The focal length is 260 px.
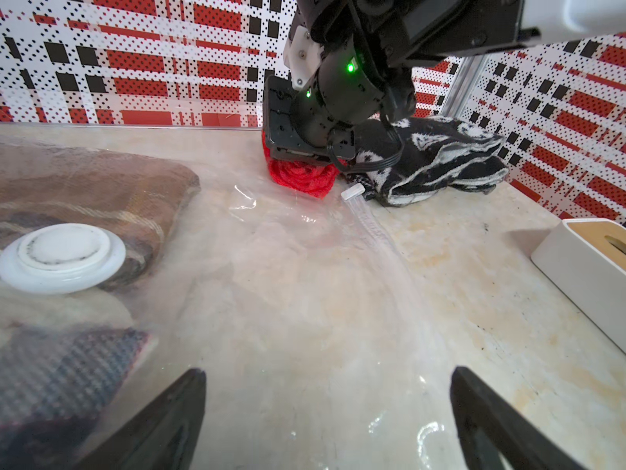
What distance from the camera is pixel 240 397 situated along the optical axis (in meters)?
0.175

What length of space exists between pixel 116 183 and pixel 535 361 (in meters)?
0.390

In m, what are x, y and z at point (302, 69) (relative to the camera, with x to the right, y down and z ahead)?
(-0.010, -0.165, 0.279)

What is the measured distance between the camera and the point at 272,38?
44.8 cm

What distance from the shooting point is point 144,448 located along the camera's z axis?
6.7cm

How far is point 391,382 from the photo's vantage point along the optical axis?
199mm

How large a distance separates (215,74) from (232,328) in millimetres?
413

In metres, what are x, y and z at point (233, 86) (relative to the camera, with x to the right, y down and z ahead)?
(-0.139, -0.246, 0.471)

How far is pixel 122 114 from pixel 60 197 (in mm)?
307

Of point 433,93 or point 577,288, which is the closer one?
point 577,288

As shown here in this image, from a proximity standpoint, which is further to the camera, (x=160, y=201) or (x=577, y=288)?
(x=577, y=288)

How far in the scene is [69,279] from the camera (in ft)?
0.484

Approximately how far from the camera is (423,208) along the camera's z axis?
0.393 m

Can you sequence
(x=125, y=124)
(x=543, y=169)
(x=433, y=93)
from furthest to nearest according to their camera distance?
(x=433, y=93) > (x=543, y=169) > (x=125, y=124)

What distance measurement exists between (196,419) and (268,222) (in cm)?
22.3

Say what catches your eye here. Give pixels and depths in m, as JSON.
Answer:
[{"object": "small white zip slider", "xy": [353, 190], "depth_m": 0.348}, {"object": "round white valve", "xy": [61, 257], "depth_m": 0.152}]

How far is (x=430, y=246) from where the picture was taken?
0.329m

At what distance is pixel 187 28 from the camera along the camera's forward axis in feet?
1.291
